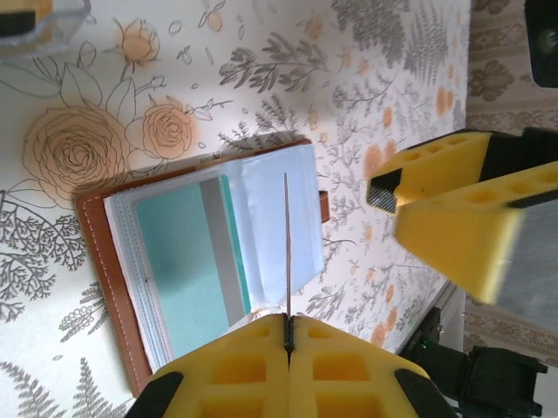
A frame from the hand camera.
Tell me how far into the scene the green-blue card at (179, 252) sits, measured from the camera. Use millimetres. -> Roughly 165 mm.
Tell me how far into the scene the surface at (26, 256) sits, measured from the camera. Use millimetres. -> Roughly 126 mm.
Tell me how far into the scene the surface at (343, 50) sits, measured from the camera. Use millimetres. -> Roughly 272 mm.
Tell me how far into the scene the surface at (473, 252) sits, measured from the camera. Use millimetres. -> Roughly 110 mm.
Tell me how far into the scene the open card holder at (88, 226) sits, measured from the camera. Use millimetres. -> Roughly 138 mm.
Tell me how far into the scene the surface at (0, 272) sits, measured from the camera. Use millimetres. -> Roughly 121 mm.
